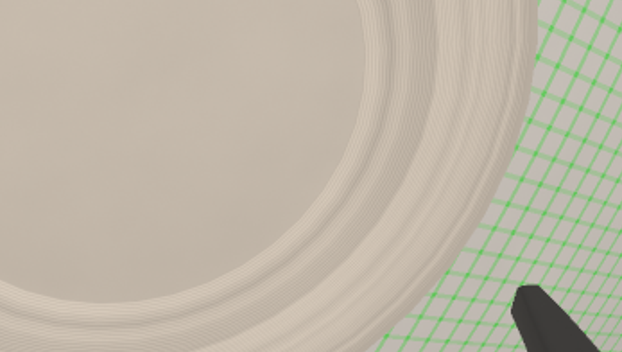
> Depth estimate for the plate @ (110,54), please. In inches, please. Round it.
8
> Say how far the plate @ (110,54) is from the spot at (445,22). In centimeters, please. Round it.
10
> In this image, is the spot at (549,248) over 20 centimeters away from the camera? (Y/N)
Y
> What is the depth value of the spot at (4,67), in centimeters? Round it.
19
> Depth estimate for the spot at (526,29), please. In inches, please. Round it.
9
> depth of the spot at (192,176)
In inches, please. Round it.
9
